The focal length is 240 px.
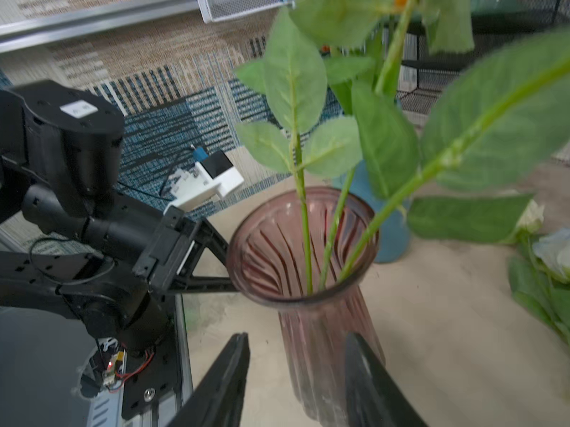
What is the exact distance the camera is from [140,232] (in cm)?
22.5

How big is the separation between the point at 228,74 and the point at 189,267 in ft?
1.62

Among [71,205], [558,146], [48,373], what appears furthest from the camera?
[48,373]

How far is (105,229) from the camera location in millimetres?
220

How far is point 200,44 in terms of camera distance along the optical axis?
51.5cm

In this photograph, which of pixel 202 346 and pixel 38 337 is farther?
pixel 38 337

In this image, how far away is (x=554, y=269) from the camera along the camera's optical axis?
272 mm

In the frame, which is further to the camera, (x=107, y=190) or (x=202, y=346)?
(x=202, y=346)

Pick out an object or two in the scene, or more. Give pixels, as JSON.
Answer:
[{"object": "purple ribbed glass vase", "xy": [313, 333]}]

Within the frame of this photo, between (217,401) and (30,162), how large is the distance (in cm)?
23.3

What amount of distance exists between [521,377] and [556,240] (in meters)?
0.15

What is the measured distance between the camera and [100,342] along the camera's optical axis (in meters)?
0.39

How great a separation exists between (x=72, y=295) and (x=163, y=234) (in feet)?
0.48

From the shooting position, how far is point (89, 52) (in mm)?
455

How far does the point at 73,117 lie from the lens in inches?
7.06

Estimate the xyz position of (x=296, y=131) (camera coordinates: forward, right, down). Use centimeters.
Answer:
(12.9, 0.6, -4.1)

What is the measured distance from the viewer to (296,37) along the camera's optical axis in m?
0.11

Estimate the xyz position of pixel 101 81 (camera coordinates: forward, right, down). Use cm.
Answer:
(47.9, -35.4, -23.9)
